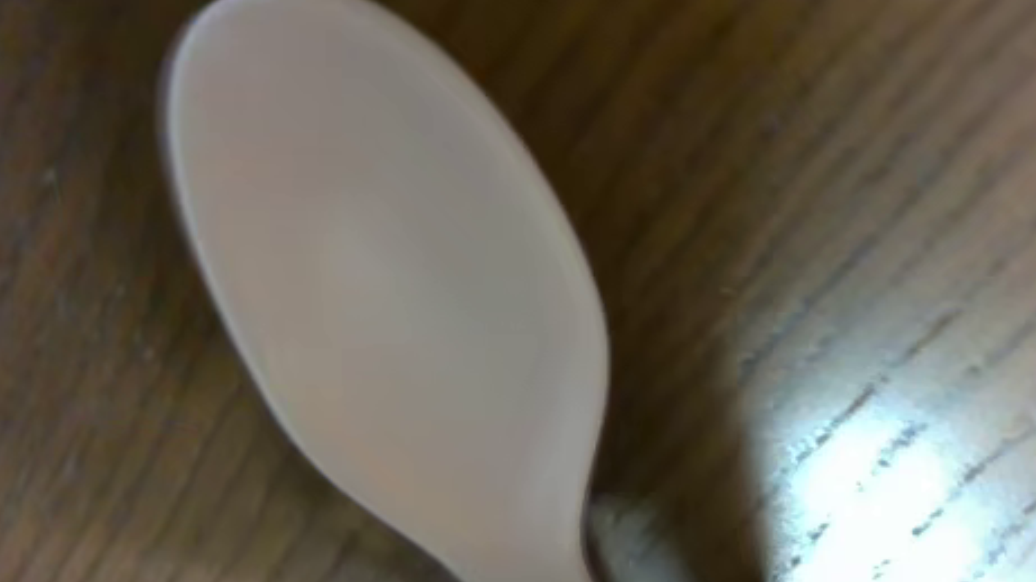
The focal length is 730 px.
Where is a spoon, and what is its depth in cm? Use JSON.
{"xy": [396, 270], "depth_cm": 6.9}
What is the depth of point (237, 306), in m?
0.070
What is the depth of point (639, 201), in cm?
7.0
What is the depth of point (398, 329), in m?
0.071
